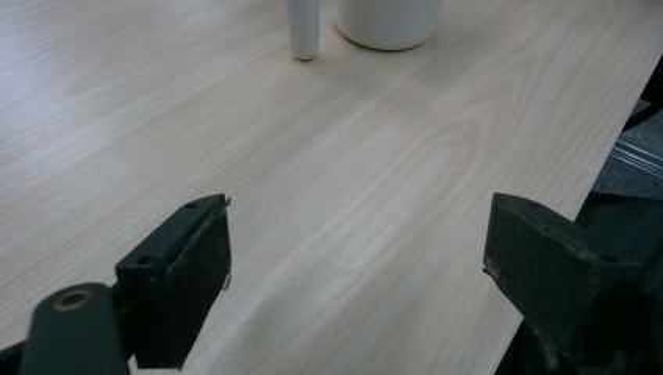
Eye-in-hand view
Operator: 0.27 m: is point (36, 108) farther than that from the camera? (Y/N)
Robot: N.
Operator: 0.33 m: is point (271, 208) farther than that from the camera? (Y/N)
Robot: N.
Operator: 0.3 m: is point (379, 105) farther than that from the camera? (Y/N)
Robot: N.
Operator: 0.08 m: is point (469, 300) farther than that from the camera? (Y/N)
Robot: Y.
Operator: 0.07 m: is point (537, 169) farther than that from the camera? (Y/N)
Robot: Y.
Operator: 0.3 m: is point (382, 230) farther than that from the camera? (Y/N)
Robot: N.
